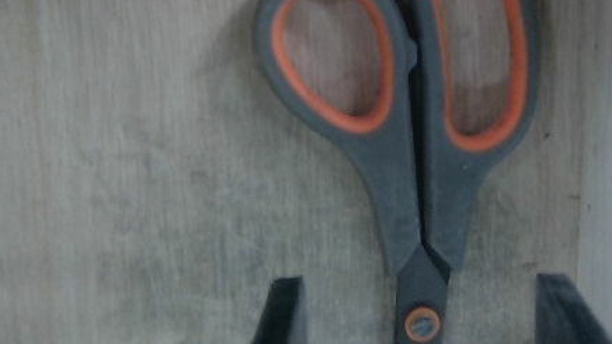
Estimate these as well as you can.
I need the approach-axis distance from the fingertips to the handle located at (x=456, y=159).
(A) 2.7 centimetres
(B) 1.4 centimetres
(C) 0.8 centimetres
(D) 0.4 centimetres
(A)
What would it take, sideways and vertically, for the arm to point at the handle located at (x=456, y=159)?
(A) right: 1.2 centimetres, then up: 3.2 centimetres
(B) right: 1.2 centimetres, then down: 3.2 centimetres
(A)
